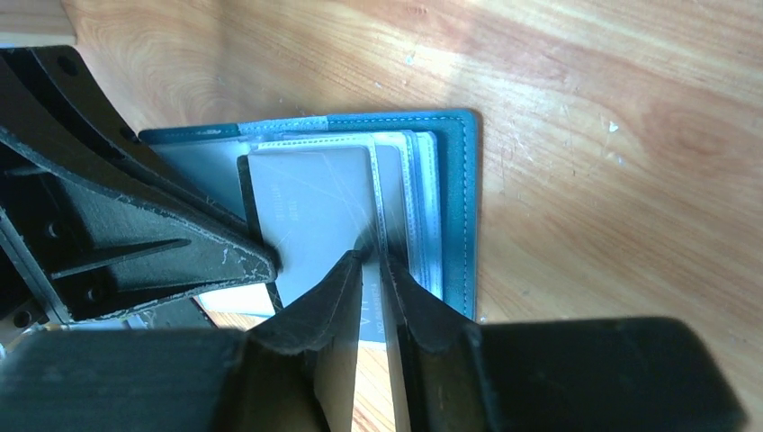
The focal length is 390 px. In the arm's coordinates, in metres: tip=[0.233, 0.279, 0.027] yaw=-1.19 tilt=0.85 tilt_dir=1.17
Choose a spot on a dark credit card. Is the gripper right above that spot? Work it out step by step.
Dark credit card: pixel (310, 202)
Going straight down, the gripper lands at: (369, 256)
Offset right in the picture ≈ -0.020 m
Offset up in the picture ≈ 0.021 m
Picture right, in the arm's axes = (cos(yaw), sin(yaw)) = (cos(-1.19), sin(-1.19)) = (0.372, -0.928)
Picture up, in the arm's axes = (-sin(yaw), cos(yaw)) = (0.928, 0.372)
Move = offset right × picture right + offset up × picture up = -0.020 × (0.372, -0.928) + 0.021 × (0.928, 0.372) = (0.012, 0.026) m
New position = tip + move = (0.233, 0.279) + (0.012, 0.026) = (0.245, 0.305) m
Distance to move = √(0.012² + 0.026²) = 0.029 m
Lined up (within 0.02 m)? 0.029 ≥ 0.02, so no
